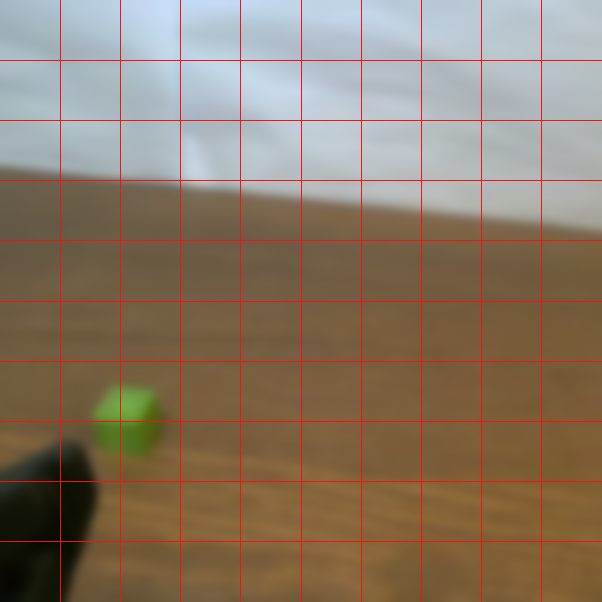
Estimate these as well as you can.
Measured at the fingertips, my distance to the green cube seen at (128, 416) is 9.3 inches.
